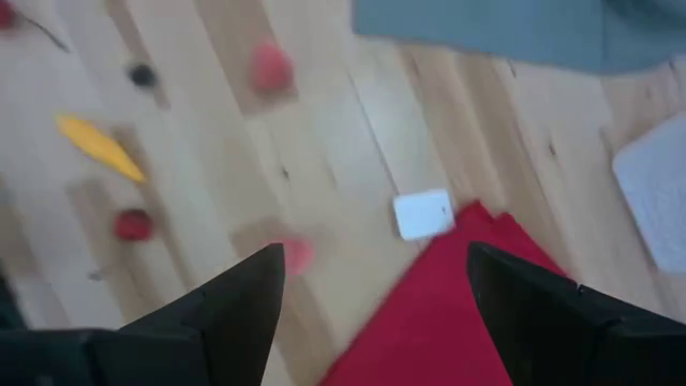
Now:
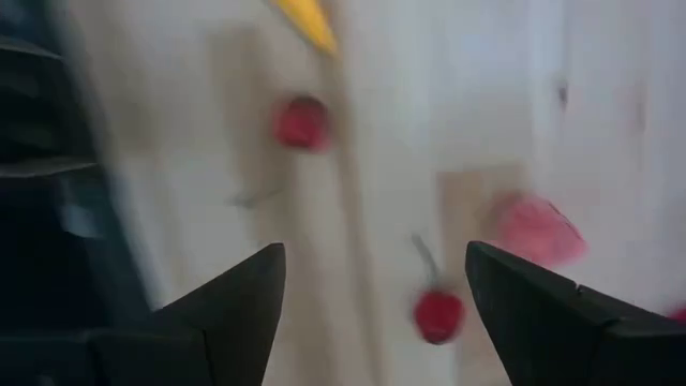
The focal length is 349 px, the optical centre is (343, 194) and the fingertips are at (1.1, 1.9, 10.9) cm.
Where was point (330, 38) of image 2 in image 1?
[142, 175]
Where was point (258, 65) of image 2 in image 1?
[101, 199]
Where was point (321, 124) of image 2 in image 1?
[147, 223]
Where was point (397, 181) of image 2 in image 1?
[205, 244]
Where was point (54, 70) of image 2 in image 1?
out of view
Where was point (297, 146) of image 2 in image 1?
[134, 239]
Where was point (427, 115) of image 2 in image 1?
[211, 202]
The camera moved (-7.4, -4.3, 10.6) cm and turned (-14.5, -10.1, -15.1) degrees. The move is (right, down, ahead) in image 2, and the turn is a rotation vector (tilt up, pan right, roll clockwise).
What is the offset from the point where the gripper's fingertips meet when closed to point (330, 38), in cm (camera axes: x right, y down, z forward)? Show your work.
In image 1: (142, 175)
Lens distortion: small
With the camera's turn undone = (142, 175) rotated by (14.5, 10.1, 15.1) degrees = (230, 45)
Parallax in x = 230 - 330 = -100 px
Pixels from centre = 230 - 343 = -113 px
Depth = (focal length × move right - pixels from centre × move ahead) / parallax = (349 × (-7.4) - (-113) × 10.6) / (-100) = (-2582.6 - (-1197.8)) / (-100) = -1384.8 / (-100) = 13.8 cm
Right of the camera = (x - centre x) × depth / focal length = (330 - 343) × 13.8 / 349 = -0.5 cm
Down from the camera = (y - centre y) × depth / focal length = (38 - 194) × 13.8 / 349 = -6.2 cm
Offset = (right, down, depth) - fingertips = (-0.5, -6.2, 13.8) - (1.1, 1.9, 10.9) = (-1.6, -8.1, 2.9) cm
Between the fingers? no
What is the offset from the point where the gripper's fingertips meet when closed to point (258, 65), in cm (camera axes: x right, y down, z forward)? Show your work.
In image 1: (101, 199)
Lens distortion: small
With the camera's turn undone = (101, 199) rotated by (14.5, 10.1, 15.1) degrees = (191, 60)
Parallax in x = 191 - 258 = -67 px
Pixels from centre = 191 - 343 = -152 px
Depth = (focal length × move right - pixels from centre × move ahead) / parallax = (349 × (-7.4) - (-152) × 10.6) / (-67) = (-2582.6 - (-1611.2)) / (-67) = -971.4 / (-67) = 14.5 cm
Right of the camera = (x - centre x) × depth / focal length = (258 - 343) × 14.5 / 349 = -3.5 cm
Down from the camera = (y - centre y) × depth / focal length = (65 - 194) × 14.5 / 349 = -5.4 cm
Offset = (right, down, depth) - fingertips = (-3.5, -5.4, 14.5) - (1.1, 1.9, 10.9) = (-4.6, -7.3, 3.6) cm
Between the fingers? no
